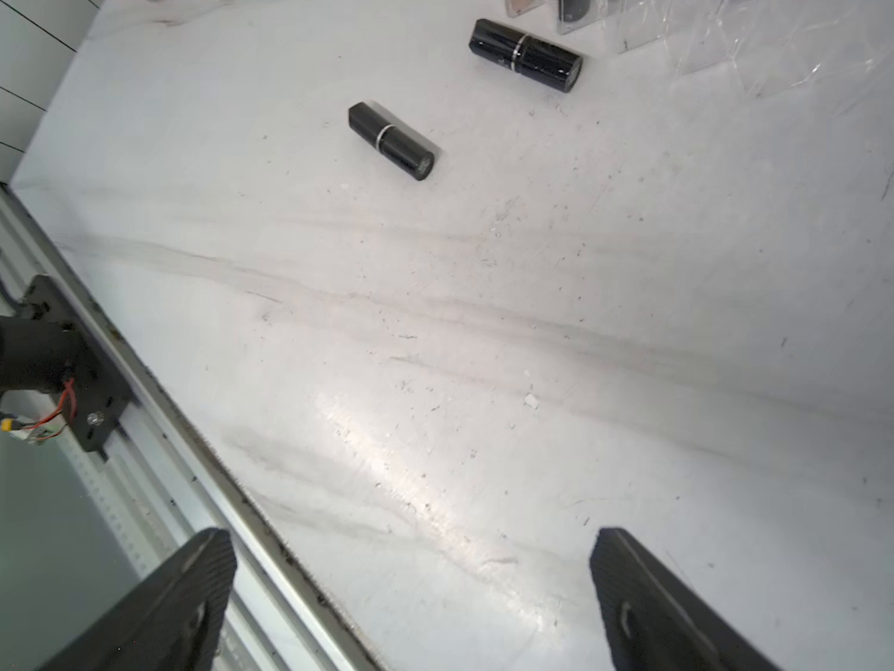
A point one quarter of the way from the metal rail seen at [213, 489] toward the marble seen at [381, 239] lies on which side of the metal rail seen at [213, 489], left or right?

right

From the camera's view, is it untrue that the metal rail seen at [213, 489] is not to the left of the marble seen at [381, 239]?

yes

